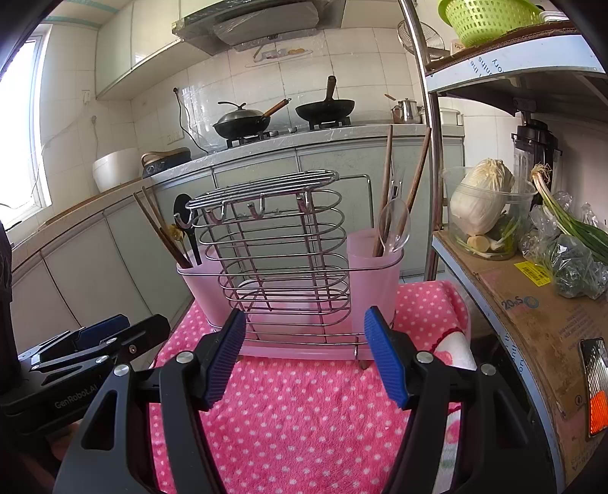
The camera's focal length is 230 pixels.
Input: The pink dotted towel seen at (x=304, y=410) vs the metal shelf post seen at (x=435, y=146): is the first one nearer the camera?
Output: yes
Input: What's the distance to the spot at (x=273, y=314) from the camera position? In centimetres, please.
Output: ~34.6 cm
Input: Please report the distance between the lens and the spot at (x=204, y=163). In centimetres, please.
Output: ~94.5 cm
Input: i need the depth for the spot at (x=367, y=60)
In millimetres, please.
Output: ~1100 mm
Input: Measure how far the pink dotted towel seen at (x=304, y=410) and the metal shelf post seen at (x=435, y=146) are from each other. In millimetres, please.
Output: ~574 mm
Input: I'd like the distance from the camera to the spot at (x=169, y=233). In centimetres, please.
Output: ~26.7 cm
